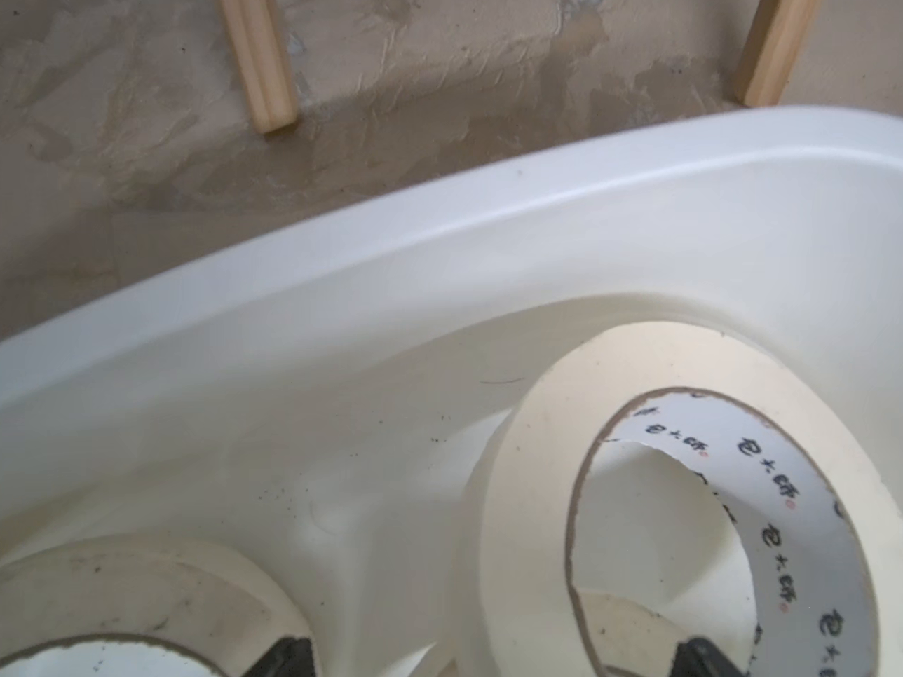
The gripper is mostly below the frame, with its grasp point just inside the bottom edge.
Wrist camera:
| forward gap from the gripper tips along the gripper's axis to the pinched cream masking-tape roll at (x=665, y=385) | 3.9cm |
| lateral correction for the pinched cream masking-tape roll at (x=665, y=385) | right |
